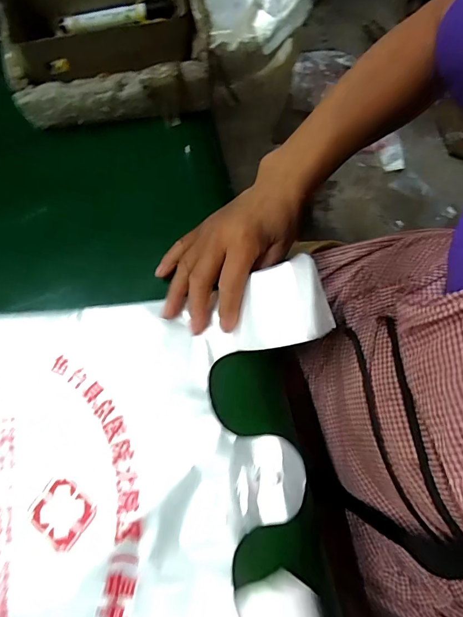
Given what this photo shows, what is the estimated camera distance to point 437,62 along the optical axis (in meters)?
0.297

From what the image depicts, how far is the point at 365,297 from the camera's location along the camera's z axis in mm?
393

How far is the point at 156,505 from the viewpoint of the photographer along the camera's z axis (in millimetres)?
284

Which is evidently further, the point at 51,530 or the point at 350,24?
the point at 350,24

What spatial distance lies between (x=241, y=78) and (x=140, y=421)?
63.6 cm

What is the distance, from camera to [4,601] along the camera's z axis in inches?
10.59

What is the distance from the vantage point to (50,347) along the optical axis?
1.042 ft

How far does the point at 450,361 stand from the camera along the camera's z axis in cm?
25.0

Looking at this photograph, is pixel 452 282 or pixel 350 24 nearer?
pixel 452 282

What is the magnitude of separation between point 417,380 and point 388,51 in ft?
0.868

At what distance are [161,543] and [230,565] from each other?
51 mm

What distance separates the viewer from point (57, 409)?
307 mm

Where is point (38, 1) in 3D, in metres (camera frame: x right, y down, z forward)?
(-0.202, -0.321, 0.368)

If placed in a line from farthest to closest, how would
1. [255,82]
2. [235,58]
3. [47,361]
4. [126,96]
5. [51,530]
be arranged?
[255,82]
[235,58]
[126,96]
[47,361]
[51,530]

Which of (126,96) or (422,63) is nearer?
(422,63)

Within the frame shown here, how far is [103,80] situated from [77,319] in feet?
0.763

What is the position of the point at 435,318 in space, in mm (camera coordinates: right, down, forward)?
(129, 5, 254)

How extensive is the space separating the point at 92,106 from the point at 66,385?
274 mm

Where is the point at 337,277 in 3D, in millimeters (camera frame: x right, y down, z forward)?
(120, -38, 449)

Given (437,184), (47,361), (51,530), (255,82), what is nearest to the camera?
(51,530)

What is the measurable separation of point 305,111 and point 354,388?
43.11 inches

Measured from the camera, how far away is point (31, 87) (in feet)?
1.121

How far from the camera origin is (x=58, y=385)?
0.312 m
